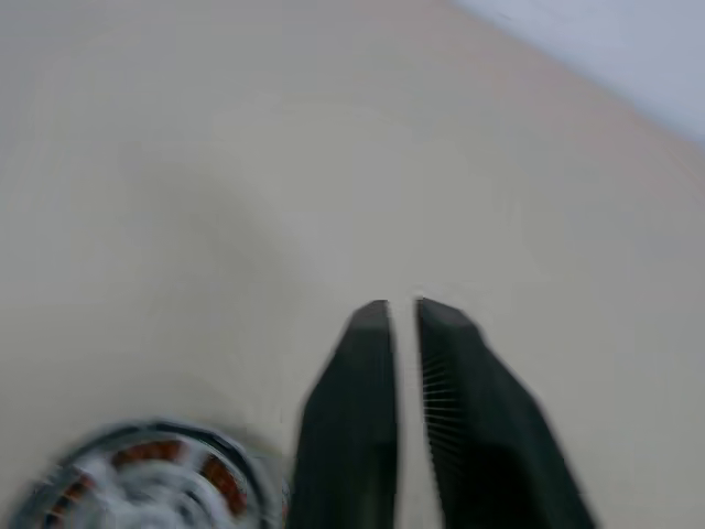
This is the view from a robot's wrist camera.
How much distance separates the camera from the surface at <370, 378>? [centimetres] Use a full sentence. Relative to the camera, the surface at <370, 378> sits at a depth of 6.7cm.
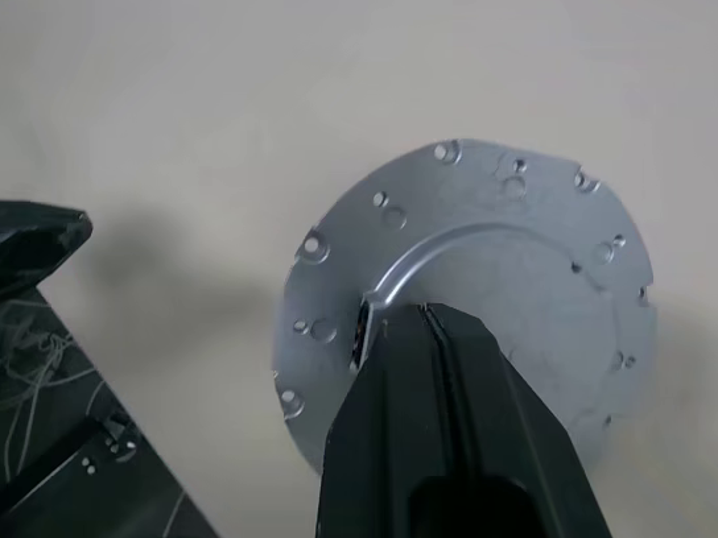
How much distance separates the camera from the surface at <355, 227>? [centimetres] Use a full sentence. Relative to the camera, the surface at <355, 227> sits at a depth of 10.2cm.
